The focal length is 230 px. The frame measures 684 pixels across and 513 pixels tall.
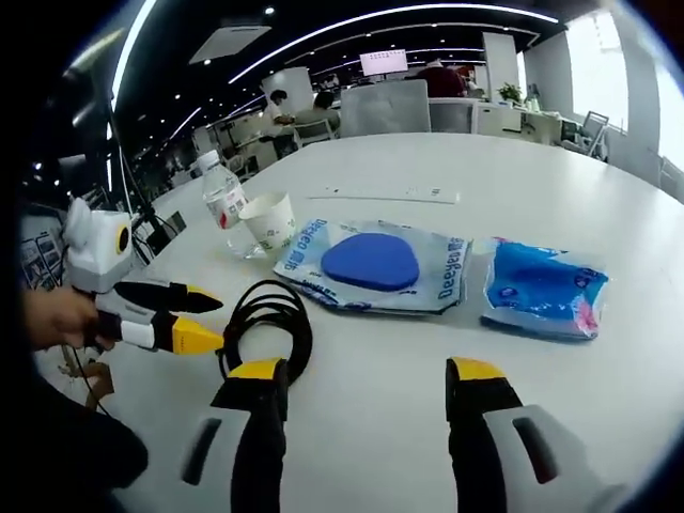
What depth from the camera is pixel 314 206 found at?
429mm

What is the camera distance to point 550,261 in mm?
151

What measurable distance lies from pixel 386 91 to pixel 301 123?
1.98 meters

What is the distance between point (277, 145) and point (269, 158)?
551 mm

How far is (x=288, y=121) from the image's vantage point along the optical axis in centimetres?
271.0

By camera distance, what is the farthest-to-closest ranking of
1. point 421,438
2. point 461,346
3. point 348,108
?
1. point 348,108
2. point 461,346
3. point 421,438

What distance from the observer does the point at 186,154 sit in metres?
3.65

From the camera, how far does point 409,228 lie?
0.28 metres

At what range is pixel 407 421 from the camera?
135 millimetres

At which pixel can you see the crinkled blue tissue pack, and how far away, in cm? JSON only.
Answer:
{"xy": [544, 288], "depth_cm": 15.3}

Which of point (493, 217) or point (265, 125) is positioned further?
point (265, 125)

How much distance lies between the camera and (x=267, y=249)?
29.3 cm

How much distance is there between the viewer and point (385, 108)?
937 mm

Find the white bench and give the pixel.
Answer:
(663, 353)

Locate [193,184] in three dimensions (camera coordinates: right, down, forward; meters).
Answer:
(-1.591, -0.723, 1.635)

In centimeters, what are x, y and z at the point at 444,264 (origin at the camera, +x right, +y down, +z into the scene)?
(8.4, 0.5, 21.7)

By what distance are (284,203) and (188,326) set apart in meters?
0.19

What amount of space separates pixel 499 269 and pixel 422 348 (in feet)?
0.32

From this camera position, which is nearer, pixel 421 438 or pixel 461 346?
pixel 421 438
